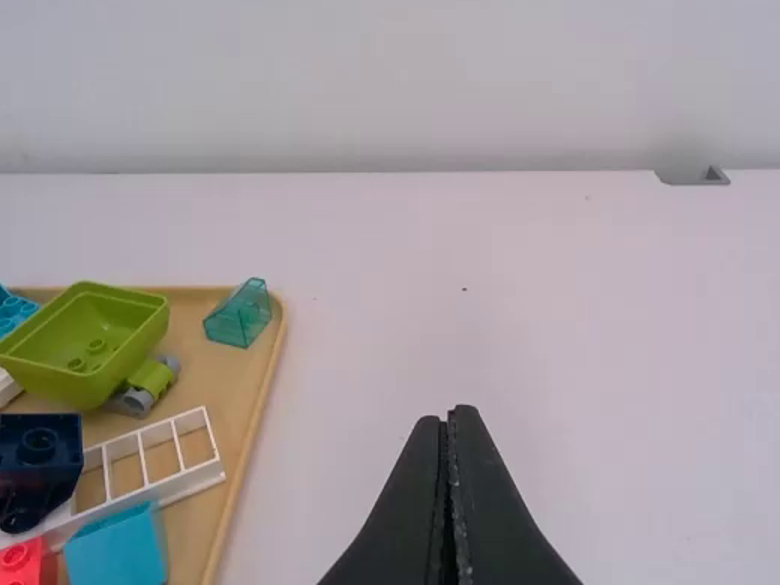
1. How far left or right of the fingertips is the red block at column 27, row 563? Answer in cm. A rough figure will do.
left: 17
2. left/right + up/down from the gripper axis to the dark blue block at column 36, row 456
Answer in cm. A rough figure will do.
left: 17, down: 12
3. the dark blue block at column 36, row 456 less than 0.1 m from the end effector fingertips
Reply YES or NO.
NO
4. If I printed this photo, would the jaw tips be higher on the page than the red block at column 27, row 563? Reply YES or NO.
YES
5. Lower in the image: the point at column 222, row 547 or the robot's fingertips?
the point at column 222, row 547
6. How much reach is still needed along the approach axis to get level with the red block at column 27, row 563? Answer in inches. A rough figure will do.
3
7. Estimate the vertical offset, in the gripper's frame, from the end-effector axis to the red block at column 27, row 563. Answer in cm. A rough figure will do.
down: 15
